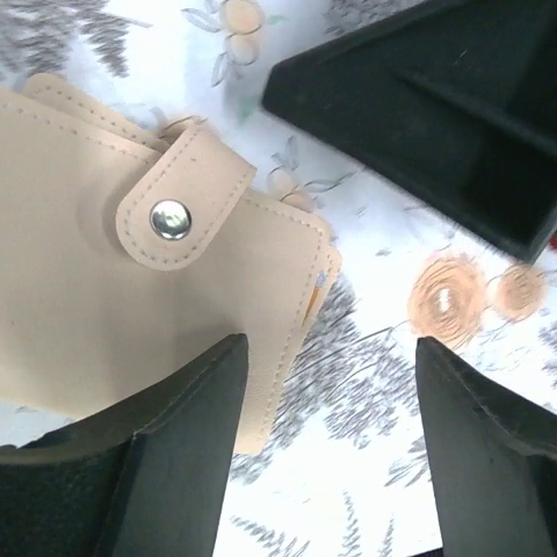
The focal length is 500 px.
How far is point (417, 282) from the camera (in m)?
0.195
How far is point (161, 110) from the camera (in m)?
0.144
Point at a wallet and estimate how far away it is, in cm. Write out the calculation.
Position in the image: (85, 250)
Edge pixels: (58, 412), (147, 131)
Apparent span = √((147 − 58)² + (412 − 131)²) = 295 px
True span ≈ 8.2 cm
Depth = focal length × true span ÷ apparent span = 500 × 8.2 ÷ 295 = 13.9 cm
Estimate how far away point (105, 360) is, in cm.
13.8
